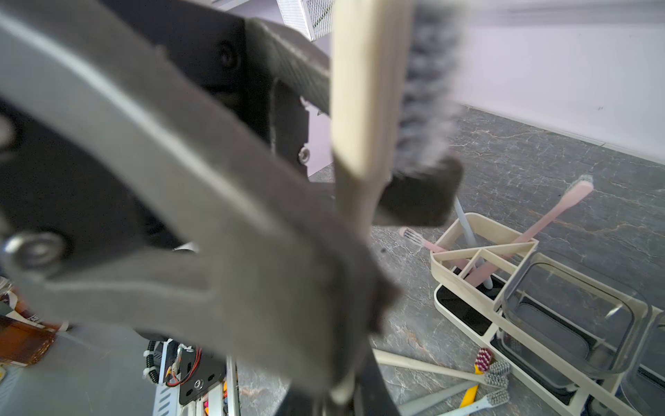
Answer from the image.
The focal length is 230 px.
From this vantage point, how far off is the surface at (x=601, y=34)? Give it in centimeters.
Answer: 36.6
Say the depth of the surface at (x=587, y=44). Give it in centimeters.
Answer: 38.3
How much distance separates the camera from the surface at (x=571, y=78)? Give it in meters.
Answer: 0.421
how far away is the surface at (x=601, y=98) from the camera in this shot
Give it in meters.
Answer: 0.398
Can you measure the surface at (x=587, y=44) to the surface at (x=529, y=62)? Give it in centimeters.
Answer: 9.2
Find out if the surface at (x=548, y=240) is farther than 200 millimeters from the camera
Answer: Yes.
